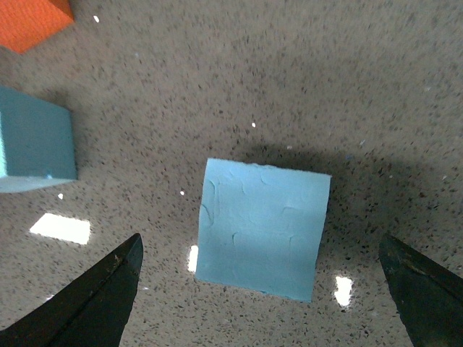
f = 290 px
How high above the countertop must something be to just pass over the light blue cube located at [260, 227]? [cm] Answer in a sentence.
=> Measured up from the countertop, the highest point of the light blue cube located at [260, 227] is at 6.1 cm.
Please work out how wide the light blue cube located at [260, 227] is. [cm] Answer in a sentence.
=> The true width of the light blue cube located at [260, 227] is 5.7 cm.
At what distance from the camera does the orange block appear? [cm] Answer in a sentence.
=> The camera depth at the orange block is 22.2 cm.
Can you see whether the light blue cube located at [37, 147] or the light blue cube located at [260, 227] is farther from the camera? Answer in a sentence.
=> Between the light blue cube located at [260, 227] and the light blue cube located at [37, 147], the one that lies farther from the camera is the light blue cube located at [37, 147].
